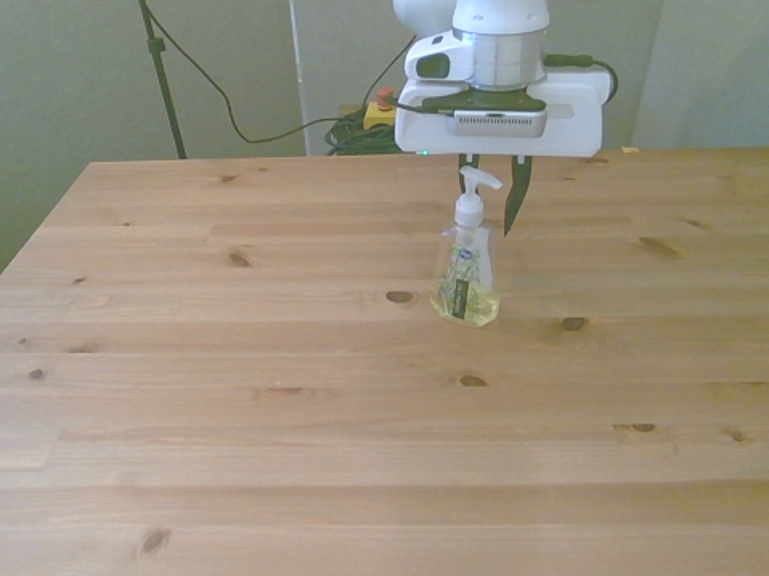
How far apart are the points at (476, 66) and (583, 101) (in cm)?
10.7
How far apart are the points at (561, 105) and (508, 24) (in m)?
0.099
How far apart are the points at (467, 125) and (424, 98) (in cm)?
4.9
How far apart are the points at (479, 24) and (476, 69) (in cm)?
3.9
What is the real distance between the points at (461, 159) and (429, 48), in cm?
11.7
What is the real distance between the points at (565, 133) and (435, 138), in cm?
12.3
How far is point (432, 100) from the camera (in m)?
0.607
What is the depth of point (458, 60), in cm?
56.3
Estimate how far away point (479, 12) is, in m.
0.540
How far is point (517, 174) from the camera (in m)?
0.631
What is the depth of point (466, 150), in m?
0.623
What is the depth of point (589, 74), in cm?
57.9
